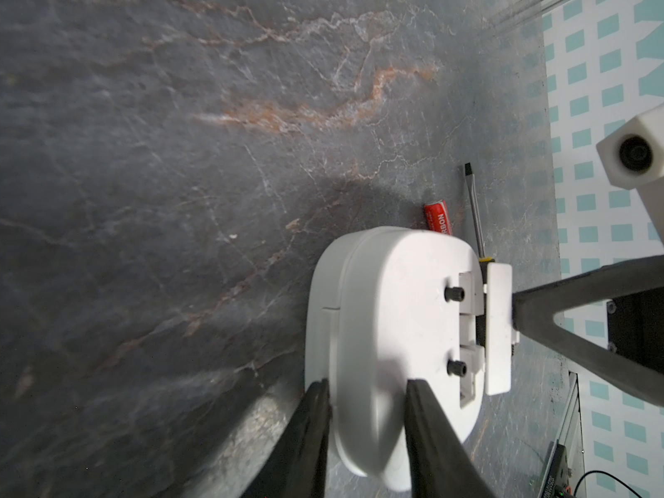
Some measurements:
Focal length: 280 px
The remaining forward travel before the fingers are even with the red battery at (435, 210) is 10.7 centimetres.
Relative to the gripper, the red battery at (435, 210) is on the right.
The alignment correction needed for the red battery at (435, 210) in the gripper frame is 4.7 centimetres right and 2.4 centimetres up.
